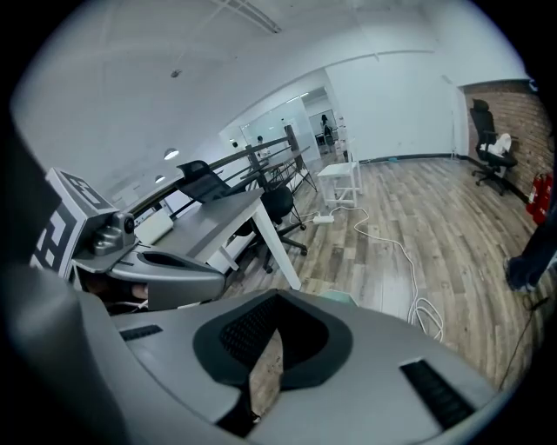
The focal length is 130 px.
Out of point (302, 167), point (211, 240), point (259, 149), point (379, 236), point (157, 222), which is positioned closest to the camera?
point (211, 240)

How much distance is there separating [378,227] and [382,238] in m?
0.146

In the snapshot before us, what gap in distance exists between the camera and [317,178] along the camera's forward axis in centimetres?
258.4

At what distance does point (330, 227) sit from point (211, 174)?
127.9cm

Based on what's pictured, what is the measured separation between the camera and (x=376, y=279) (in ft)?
2.252

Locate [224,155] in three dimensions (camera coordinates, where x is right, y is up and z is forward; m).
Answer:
(-1.743, 2.227, 3.860)

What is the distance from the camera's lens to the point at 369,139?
2032 millimetres

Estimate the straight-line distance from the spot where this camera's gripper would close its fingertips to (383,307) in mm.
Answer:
845

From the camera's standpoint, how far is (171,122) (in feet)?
8.658

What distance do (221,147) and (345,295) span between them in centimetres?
466.4

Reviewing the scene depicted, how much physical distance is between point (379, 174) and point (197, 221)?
2.497m

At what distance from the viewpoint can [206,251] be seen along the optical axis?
356mm

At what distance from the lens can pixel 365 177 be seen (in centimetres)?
185.1

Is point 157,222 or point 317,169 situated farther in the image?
point 317,169

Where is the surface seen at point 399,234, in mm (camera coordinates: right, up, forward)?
(987, -89, 849)

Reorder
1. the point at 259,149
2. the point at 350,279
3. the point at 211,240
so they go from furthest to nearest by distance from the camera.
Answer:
the point at 259,149
the point at 350,279
the point at 211,240

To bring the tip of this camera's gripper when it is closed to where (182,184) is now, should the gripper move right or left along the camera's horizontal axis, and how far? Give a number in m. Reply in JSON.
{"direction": "left", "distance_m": 0.689}

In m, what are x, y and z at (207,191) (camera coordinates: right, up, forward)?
(-0.566, 0.257, 0.982)

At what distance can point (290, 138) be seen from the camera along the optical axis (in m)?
2.611

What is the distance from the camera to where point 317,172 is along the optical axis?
294.5 cm

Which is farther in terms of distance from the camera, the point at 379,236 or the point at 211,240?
the point at 379,236

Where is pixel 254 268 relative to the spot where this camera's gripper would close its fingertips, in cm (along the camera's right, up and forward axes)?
(-20.9, -37.9, 109.0)

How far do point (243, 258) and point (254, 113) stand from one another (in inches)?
181.12

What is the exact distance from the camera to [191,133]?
3.192 metres

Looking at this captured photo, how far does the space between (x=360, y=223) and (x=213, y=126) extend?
13.942 feet

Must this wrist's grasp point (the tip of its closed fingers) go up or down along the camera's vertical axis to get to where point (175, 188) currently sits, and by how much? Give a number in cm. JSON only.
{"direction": "up", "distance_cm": 34.4}

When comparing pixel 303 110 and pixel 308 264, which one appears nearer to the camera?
pixel 308 264
